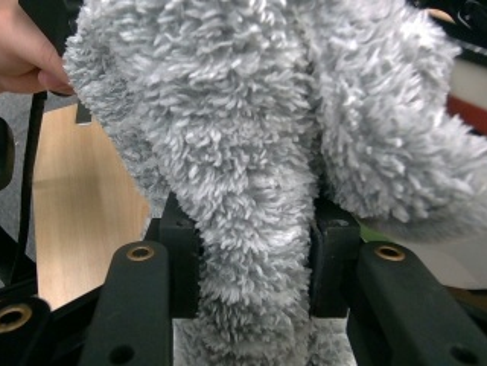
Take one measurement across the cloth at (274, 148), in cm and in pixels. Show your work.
Actual span ≈ 8.0 cm
Endpoints: (152, 204), (451, 69)
Span in the image = √((451 − 152)² + (204 − 69)²) = 328 px
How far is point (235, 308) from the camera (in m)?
0.081
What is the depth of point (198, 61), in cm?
6.9
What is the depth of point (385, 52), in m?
0.066
